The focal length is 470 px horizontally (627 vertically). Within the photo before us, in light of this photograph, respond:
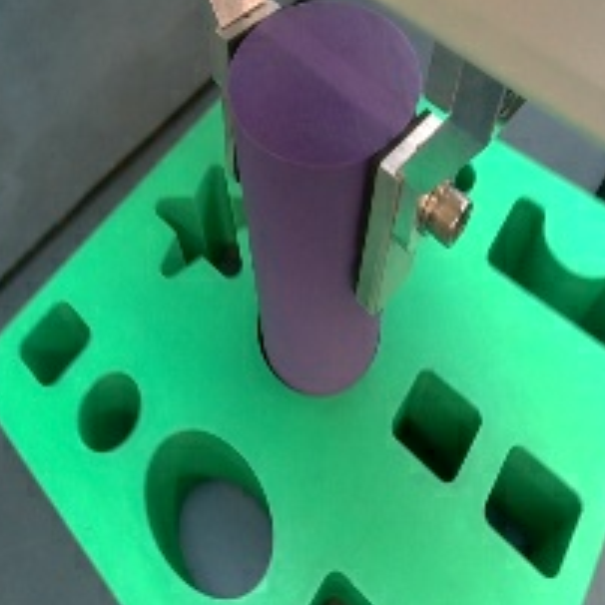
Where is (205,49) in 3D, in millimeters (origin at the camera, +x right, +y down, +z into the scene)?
(-70, -137, 335)

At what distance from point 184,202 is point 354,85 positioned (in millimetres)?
138

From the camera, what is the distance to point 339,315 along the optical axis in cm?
15.0

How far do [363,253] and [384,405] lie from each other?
7.2 centimetres

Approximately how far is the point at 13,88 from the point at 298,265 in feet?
0.773

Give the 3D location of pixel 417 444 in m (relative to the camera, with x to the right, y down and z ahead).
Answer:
(0.054, 0.050, 0.222)

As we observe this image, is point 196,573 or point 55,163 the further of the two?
point 55,163

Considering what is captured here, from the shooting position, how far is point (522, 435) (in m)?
0.178

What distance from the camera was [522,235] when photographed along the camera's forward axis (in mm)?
235

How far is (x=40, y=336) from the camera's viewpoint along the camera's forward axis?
21.1 centimetres

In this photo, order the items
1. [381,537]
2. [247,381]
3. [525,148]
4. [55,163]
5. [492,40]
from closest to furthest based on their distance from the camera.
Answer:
[492,40]
[381,537]
[247,381]
[55,163]
[525,148]

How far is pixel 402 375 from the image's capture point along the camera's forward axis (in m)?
0.191

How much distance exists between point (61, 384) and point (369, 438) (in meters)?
0.129

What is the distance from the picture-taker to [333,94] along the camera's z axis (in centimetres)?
11.9

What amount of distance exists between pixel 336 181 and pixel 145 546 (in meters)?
0.122

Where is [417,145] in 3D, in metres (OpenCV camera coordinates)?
(0.027, -0.027, 0.110)

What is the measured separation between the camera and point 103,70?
11.69 inches

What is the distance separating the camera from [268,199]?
0.121 m

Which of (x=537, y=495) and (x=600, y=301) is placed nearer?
(x=537, y=495)

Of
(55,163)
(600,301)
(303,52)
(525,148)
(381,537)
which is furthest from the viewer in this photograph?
(525,148)

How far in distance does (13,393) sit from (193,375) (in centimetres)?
7.7

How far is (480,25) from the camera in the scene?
6.7 centimetres

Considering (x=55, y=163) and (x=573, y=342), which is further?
(x=55, y=163)
